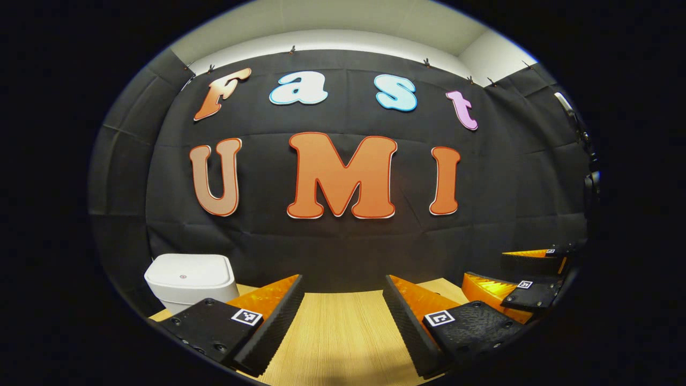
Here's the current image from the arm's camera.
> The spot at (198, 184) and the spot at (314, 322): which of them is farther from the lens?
the spot at (198, 184)
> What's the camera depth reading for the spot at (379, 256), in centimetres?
around 57.8 centimetres
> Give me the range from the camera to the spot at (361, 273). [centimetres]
around 57.6 centimetres
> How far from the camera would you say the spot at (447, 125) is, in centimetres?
around 56.5 centimetres
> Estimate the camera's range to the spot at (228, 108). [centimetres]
around 51.6 centimetres
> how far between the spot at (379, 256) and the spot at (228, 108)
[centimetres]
around 90.9 centimetres
